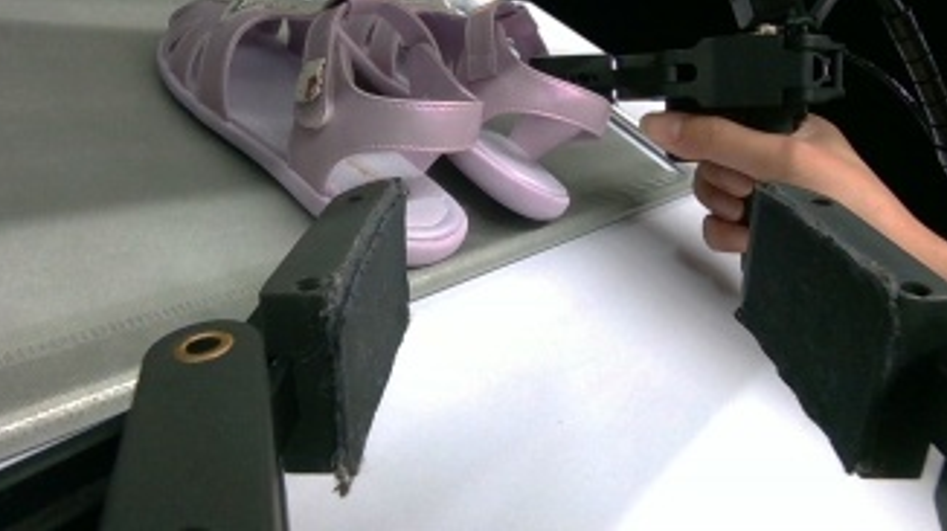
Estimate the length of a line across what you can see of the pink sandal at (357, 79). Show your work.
True size ≈ 8.2 cm
Opposite edges: (277, 176), (411, 16)
Size in pixels = √((411 − 277)² + (176 − 16)²) = 209 px
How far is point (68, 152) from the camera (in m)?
0.213
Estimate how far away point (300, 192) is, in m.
0.228
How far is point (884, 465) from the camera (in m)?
0.074
